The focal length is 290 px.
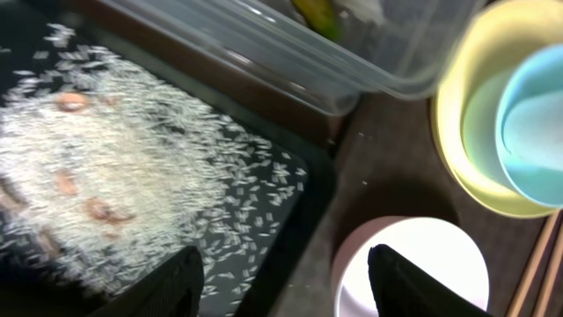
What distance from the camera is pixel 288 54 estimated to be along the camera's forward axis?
158 millimetres

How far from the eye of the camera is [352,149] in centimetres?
23.6

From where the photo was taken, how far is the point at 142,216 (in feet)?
0.695

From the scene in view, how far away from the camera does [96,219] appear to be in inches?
8.13

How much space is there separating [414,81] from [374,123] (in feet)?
0.348

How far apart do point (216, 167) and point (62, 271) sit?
0.135 metres

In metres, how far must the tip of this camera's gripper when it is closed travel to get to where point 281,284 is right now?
0.129

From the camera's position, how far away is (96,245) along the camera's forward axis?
0.208 metres

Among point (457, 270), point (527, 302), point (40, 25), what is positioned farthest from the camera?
point (527, 302)

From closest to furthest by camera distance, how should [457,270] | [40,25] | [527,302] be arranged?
1. [40,25]
2. [457,270]
3. [527,302]

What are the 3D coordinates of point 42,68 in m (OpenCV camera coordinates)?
(-0.166, -0.063, 0.195)

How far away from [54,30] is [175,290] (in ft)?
0.709

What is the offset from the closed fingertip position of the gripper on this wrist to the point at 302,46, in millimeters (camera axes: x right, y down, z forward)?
(9, -85, 34)

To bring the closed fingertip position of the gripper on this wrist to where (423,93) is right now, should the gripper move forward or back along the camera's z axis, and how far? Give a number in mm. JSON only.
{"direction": "forward", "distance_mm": 40}

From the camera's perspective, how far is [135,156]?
0.682 feet

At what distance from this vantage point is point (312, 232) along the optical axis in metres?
0.206

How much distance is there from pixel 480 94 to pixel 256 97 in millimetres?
186

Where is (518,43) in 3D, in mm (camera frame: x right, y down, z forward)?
(208, -103, 250)

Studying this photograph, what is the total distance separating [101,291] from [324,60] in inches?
8.93

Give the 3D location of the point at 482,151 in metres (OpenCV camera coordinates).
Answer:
(0.157, -0.007, 0.224)

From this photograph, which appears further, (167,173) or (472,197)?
(472,197)

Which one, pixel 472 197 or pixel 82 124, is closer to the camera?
pixel 82 124

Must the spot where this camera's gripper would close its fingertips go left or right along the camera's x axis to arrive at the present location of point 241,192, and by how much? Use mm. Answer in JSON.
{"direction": "left", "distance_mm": 32}

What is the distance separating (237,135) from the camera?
0.219 metres

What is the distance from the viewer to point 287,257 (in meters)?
0.217

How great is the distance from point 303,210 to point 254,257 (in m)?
0.055
